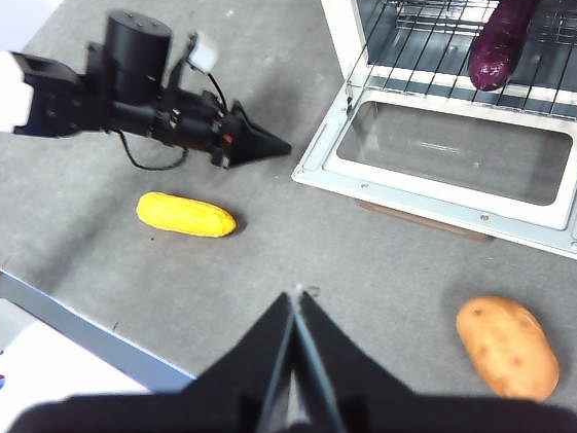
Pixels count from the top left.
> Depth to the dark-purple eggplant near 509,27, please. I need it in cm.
~42.1 cm
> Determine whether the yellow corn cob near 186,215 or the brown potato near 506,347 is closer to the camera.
the brown potato
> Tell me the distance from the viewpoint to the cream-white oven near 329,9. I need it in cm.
~48.1 cm
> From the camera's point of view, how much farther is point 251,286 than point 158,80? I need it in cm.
~7.6 cm
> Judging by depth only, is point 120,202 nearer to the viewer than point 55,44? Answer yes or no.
yes
